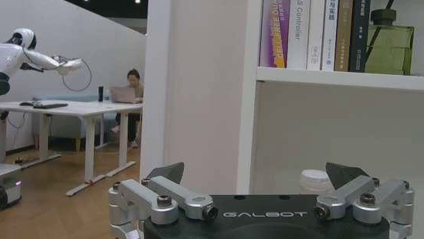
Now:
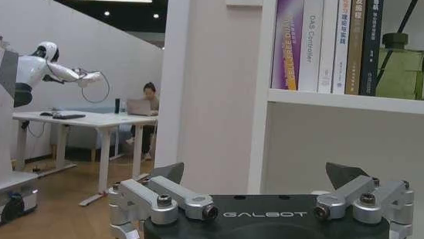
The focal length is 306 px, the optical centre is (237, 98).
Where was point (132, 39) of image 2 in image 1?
[113, 25]
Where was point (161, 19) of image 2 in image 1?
[142, 5]
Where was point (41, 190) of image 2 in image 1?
[24, 182]
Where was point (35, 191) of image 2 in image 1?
[18, 183]
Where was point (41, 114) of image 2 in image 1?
[20, 104]
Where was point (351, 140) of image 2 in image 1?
[340, 119]
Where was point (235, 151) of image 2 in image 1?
[224, 133]
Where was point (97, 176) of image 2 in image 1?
[83, 166]
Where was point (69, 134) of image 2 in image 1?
[51, 124]
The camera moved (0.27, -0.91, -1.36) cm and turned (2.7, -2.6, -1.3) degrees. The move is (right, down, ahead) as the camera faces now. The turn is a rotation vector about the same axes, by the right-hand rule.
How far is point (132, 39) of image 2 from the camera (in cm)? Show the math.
In image 1: (113, 25)
Lens distortion: small
Corrected for the turn = (113, 25) rotated by (-2.7, 2.6, 1.3) degrees = (132, 39)
Shift in x = 132 - 132 = 0 px, too small to triangulate
Depth by eye ≈ 549.8 cm
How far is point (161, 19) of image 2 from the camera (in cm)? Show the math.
In image 1: (142, 5)
Lens distortion: small
Corrected for the turn = (142, 5) rotated by (-2.7, 2.6, 1.3) degrees = (160, 20)
Shift in x = 160 - 161 = -1 px, too small to triangulate
Depth by eye ≈ 586.2 cm
